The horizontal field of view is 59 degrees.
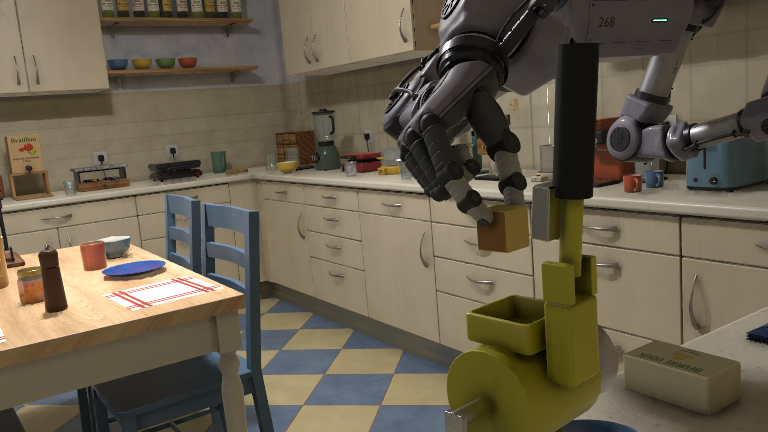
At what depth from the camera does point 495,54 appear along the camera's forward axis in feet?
1.946

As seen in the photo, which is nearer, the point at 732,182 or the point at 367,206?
the point at 732,182

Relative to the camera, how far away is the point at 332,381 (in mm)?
3131

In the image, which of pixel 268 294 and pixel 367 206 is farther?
pixel 268 294

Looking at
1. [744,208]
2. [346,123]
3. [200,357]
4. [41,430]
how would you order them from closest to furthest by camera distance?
[744,208]
[200,357]
[41,430]
[346,123]

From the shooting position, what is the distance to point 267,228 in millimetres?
4485

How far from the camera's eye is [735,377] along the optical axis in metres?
0.696

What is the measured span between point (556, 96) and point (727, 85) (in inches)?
91.03

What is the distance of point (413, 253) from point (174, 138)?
2.395 m

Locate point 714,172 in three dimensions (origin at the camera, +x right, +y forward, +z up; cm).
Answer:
(101.1, 206.2, 13.3)

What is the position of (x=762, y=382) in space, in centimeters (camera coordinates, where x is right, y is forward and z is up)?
(41.7, 74.2, -18.3)

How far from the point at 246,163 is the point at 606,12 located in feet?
13.700

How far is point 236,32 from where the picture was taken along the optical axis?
495.9 cm

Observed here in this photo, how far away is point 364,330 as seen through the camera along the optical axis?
3753 mm

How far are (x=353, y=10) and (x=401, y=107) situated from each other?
293.4 cm

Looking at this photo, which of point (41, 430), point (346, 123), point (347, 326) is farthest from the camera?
point (346, 123)

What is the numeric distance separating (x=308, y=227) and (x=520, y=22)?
346.7cm

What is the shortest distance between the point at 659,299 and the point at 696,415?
1.517 m

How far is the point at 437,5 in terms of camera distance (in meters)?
3.362

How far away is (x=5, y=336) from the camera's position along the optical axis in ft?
5.282

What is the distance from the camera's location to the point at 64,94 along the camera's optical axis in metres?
4.344

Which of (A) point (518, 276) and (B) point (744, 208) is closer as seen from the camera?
(B) point (744, 208)

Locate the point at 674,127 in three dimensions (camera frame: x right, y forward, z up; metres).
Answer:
(0.574, 1.332, 0.175)
